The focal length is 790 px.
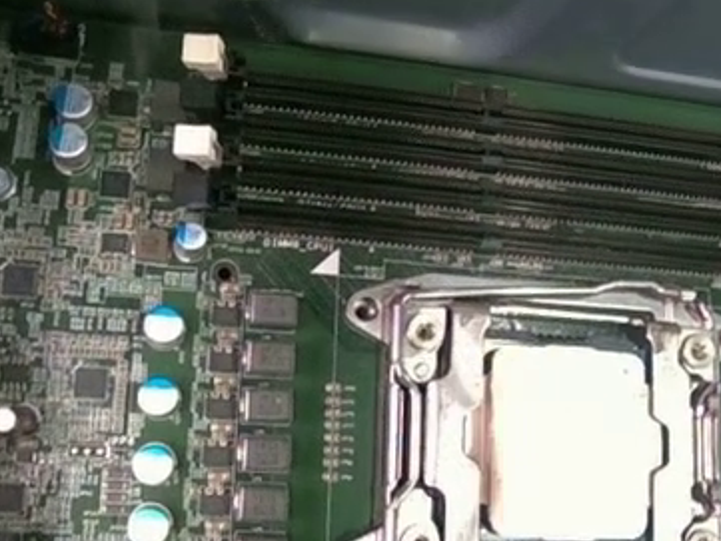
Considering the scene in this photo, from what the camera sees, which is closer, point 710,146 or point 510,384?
point 510,384

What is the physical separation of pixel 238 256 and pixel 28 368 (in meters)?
0.05

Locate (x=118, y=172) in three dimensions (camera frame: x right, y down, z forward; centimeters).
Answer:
(-5.4, -2.2, 17.7)

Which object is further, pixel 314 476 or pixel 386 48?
pixel 386 48

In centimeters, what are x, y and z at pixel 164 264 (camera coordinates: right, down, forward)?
(-4.4, -0.1, 17.6)

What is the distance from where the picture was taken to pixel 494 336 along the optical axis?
18.4 cm

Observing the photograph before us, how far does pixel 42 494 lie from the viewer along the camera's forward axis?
0.16 metres

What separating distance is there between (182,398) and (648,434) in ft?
0.36

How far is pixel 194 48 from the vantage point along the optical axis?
16.8 cm

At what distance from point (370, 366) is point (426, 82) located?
7.2 centimetres

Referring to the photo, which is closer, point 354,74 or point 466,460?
point 466,460

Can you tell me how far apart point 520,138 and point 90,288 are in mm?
110

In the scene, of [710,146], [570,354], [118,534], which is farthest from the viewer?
[710,146]

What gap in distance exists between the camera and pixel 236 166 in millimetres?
176

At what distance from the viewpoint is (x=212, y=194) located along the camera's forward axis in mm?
165

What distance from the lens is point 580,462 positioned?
0.18 meters

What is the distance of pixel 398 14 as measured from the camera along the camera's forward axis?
18.9 centimetres

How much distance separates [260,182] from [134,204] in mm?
29

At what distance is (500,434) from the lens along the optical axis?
0.18 metres

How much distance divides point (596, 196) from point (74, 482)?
140 millimetres

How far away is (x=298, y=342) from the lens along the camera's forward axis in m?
0.18

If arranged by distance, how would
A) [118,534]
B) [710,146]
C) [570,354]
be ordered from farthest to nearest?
1. [710,146]
2. [570,354]
3. [118,534]

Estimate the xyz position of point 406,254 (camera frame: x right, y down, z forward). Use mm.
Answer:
(11, -4, 189)
